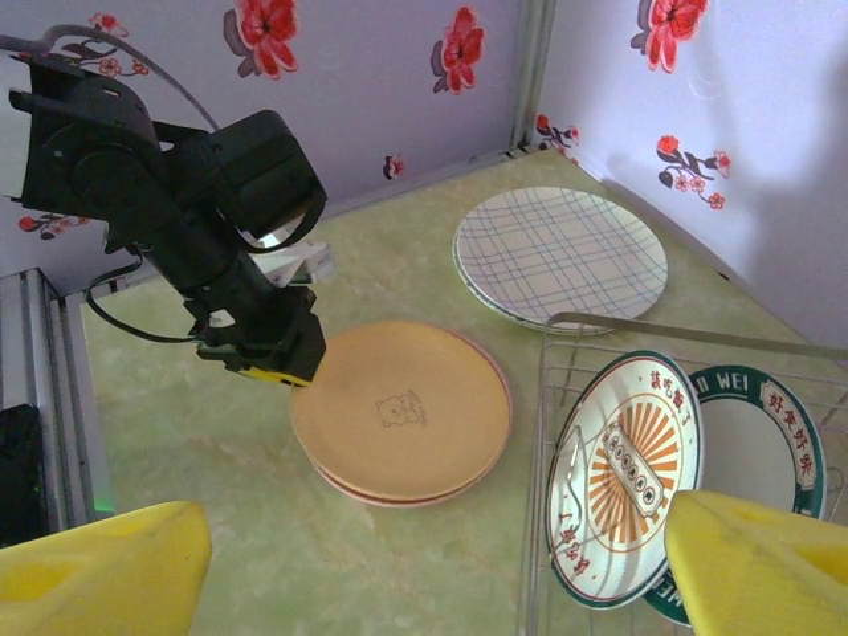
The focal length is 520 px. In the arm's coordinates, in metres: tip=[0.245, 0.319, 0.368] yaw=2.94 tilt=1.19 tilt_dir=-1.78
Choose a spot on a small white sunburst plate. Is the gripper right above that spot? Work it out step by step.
Small white sunburst plate: pixel (623, 457)
Going straight down, the gripper lands: below the picture
Error right in the picture ≈ 0.144 m
Error up in the picture ≈ 0.145 m
Picture right, in the arm's axes = (cos(yaw), sin(yaw)) = (cos(2.94), sin(2.94)) = (-0.980, 0.200)
Picture up, in the arm's axes = (-sin(yaw), cos(yaw)) = (-0.200, -0.980)
Move = error right * picture right + error up * picture up = 0.144 * (-0.980, 0.200) + 0.145 * (-0.200, -0.980) = (-0.170, -0.113) m
Goal = tip + move = (0.245, 0.319) + (-0.170, -0.113) = (0.075, 0.206) m
Distance to move = sqrt((-0.170)^2 + (-0.113)^2) = 0.204 m
Lined up (within 0.02 m)? 0.204 >= 0.02, so no
